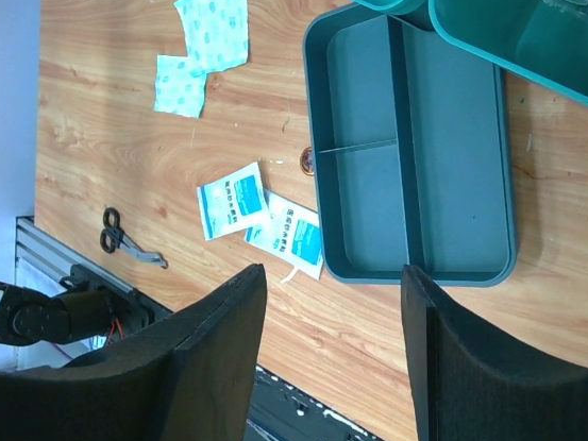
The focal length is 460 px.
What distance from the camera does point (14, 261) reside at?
865 mm

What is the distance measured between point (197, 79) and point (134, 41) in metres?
0.133

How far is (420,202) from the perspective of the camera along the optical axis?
344 mm

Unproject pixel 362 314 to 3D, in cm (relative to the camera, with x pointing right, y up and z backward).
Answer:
(6.0, -8.1, -39.4)

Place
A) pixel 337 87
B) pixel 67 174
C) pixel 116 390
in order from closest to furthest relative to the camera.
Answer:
pixel 116 390
pixel 337 87
pixel 67 174

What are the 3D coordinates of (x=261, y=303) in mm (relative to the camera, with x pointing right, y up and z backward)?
(-9, -25, -139)

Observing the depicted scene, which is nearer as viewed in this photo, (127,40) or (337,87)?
(337,87)

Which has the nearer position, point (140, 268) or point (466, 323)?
point (466, 323)

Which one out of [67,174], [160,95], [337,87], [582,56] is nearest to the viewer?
[582,56]

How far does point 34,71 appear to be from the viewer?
78.8 centimetres

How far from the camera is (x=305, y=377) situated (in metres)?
0.444

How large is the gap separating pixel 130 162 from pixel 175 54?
0.156m

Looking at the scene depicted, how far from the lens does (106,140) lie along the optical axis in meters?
0.639

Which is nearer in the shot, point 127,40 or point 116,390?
point 116,390

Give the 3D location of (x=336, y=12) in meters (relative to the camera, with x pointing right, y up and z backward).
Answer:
(0.034, 0.163, -0.353)

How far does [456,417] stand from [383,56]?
1.085 ft

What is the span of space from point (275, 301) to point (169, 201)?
0.629ft

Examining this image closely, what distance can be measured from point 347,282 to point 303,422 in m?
0.173

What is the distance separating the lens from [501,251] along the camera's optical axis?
12.06 inches

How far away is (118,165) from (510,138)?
1.638 feet

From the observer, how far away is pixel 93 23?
0.636 metres

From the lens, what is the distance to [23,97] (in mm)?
789

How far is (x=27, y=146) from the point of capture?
32.16 inches
